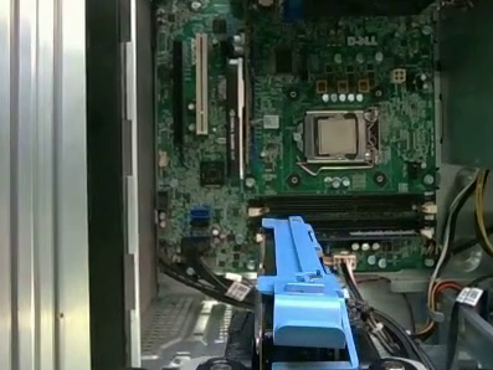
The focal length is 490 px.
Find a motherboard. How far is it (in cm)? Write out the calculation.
Location: (286, 116)
Endpoints: (157, 132), (434, 132)
Span in the image = 434 − 157 = 277 px
Physical span ≈ 24.2 cm
Distance from the camera = focal length × physical span / span in the image = 490 × 24.2 / 277 = 42.8 cm
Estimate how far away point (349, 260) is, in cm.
40.5
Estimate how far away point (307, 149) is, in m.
0.42
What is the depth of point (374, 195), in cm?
42.6
